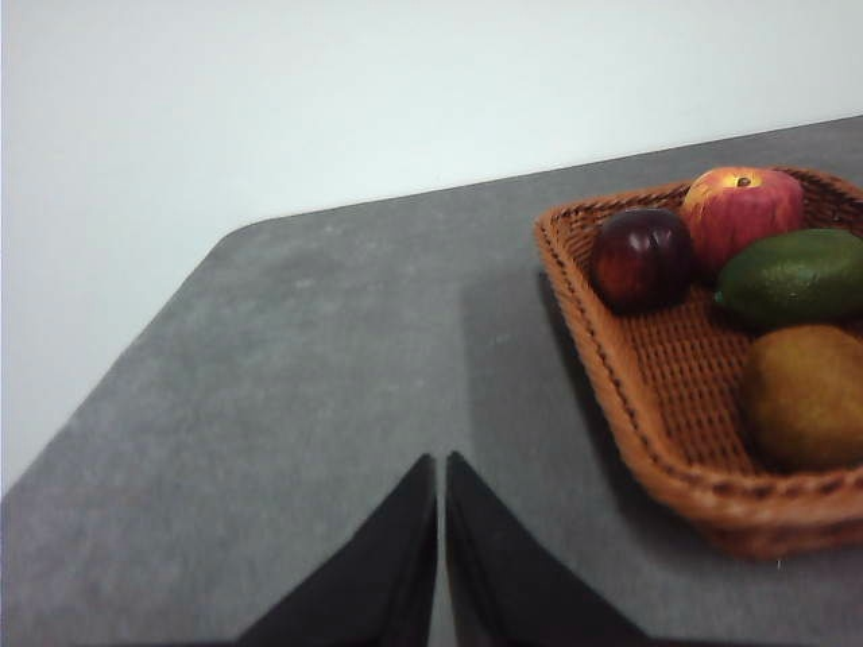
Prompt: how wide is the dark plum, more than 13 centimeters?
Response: No

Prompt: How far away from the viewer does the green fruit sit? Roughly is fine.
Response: Approximately 32 centimeters

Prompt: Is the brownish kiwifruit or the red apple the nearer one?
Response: The brownish kiwifruit

